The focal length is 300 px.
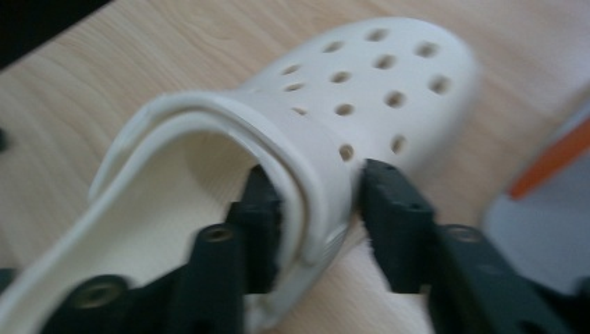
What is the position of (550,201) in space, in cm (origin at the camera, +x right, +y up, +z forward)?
(13.7, -1.9, 16.1)

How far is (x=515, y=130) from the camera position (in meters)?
0.187

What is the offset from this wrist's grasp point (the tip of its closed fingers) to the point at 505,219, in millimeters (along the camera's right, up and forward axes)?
(103, -21, 46)

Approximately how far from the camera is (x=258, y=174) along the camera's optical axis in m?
0.092

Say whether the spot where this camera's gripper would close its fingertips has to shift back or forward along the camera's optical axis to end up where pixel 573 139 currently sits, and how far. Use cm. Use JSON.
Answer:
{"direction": "forward", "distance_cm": 2.7}

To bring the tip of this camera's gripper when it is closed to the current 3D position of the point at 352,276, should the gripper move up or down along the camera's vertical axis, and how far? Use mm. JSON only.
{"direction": "down", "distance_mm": 52}

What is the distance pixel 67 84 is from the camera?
8.89 inches

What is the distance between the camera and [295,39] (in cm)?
22.7

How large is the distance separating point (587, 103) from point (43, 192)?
350mm

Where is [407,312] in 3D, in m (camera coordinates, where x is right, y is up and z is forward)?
(0.058, -0.075, 0.154)

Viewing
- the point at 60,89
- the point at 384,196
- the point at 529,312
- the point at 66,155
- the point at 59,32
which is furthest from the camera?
the point at 59,32

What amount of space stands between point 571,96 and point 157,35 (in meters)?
0.295

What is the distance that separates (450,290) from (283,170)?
0.047 meters

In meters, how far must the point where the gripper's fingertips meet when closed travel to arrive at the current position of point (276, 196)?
0.034

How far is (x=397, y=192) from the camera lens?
0.261 ft

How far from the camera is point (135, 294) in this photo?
57 millimetres

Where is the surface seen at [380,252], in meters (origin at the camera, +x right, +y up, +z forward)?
(0.023, -0.023, 0.082)

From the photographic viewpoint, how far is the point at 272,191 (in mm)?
83

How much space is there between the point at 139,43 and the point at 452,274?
0.857ft

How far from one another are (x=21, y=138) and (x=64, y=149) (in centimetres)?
3.6

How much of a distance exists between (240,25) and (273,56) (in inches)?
1.65

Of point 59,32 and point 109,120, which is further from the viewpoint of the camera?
point 59,32

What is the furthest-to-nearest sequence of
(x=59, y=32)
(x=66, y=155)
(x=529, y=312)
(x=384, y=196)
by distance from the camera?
(x=59, y=32)
(x=66, y=155)
(x=384, y=196)
(x=529, y=312)

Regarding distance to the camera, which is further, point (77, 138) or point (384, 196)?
point (77, 138)

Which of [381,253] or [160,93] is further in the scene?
[160,93]

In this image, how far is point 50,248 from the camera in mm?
181

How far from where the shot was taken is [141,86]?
22.0cm
